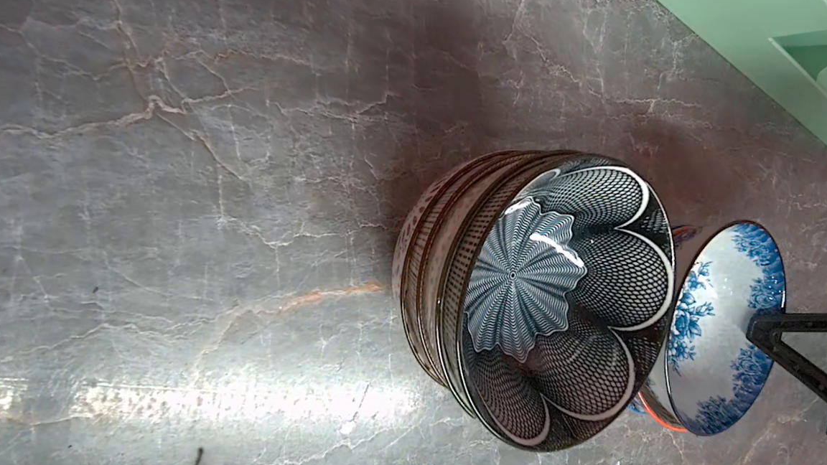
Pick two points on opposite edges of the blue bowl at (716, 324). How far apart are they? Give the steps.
Real size ≈ 12.2 cm
Edge pixels: (685, 431), (764, 227)
Size in pixels = √((764 - 685)² + (431 - 227)²) = 219 px
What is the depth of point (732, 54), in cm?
37.9
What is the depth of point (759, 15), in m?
0.318
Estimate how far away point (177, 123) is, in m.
0.206
